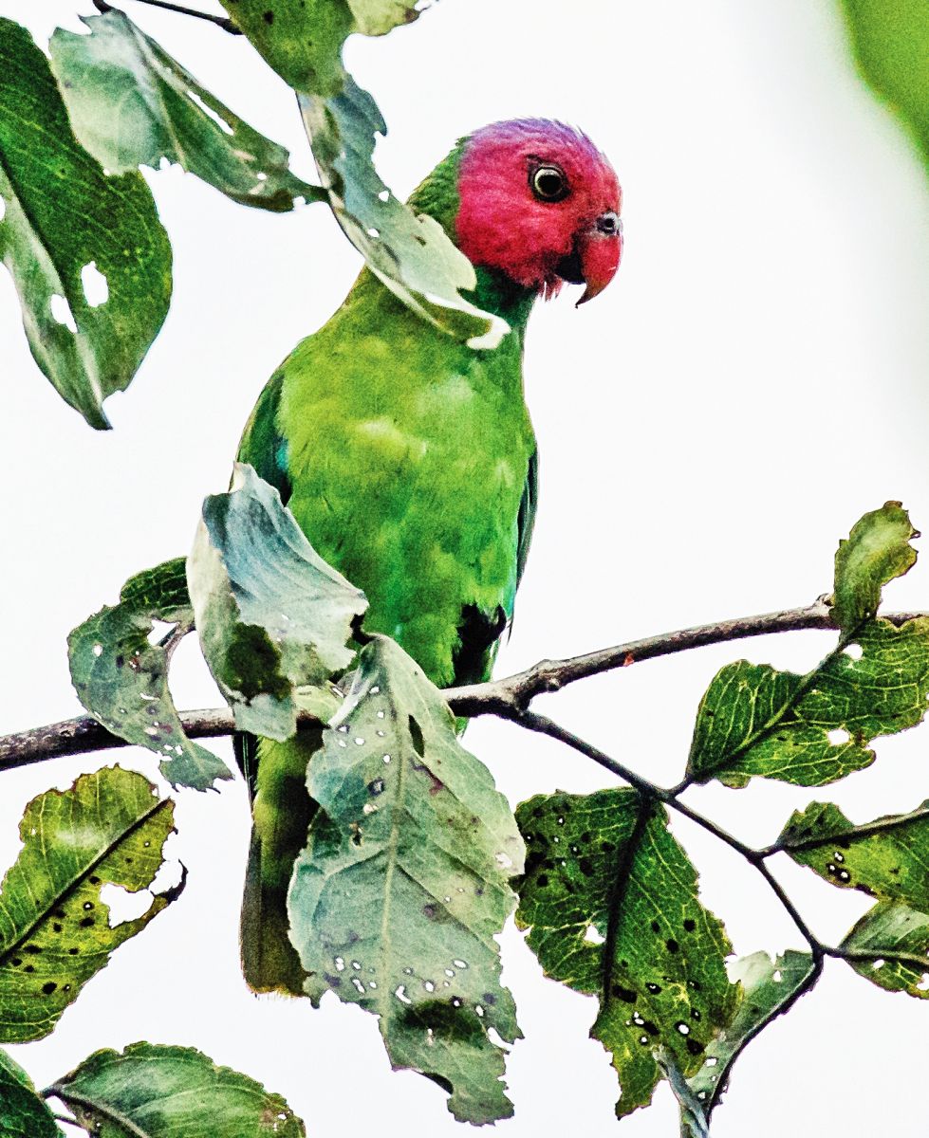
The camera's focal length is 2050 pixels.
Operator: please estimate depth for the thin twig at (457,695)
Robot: 53.1 cm
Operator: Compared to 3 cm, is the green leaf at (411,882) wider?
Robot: yes
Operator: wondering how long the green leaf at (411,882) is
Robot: 10.9 cm
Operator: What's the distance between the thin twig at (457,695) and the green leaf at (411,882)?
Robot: 7.9 cm
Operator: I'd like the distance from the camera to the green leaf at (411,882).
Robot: 46.2 cm
